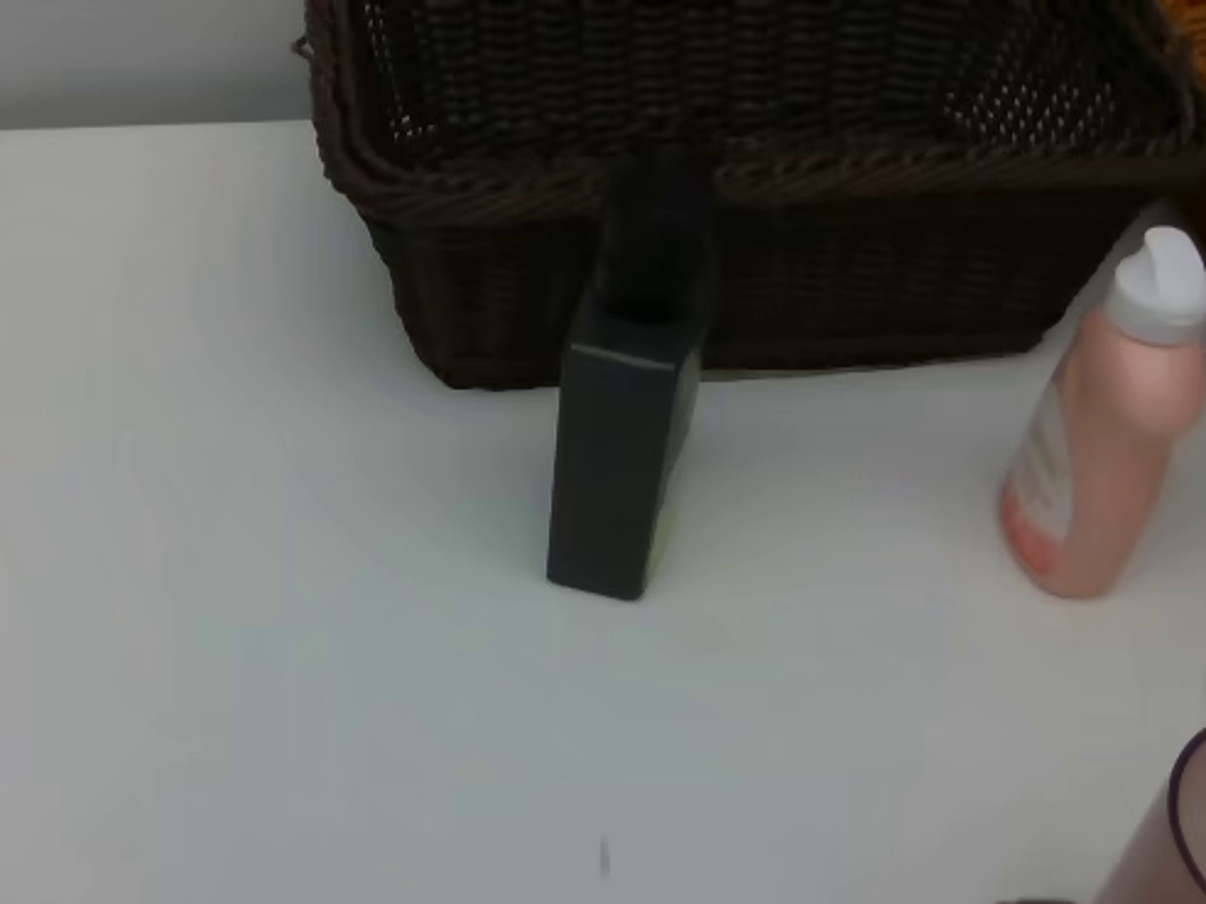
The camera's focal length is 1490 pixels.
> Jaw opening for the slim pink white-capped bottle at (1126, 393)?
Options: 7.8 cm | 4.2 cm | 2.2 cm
4.2 cm
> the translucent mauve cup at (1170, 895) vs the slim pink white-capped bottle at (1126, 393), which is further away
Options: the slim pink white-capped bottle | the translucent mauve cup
the slim pink white-capped bottle
